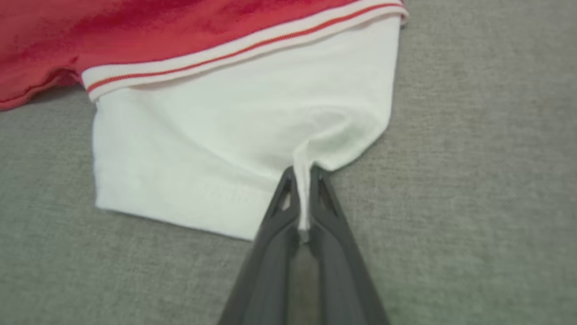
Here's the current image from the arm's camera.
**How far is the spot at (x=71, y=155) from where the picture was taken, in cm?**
12.5

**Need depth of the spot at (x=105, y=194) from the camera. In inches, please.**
4.2

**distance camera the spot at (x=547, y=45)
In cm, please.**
10.8

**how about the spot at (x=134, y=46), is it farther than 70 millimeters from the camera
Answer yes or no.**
Yes

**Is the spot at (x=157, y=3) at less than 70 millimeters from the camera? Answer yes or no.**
No

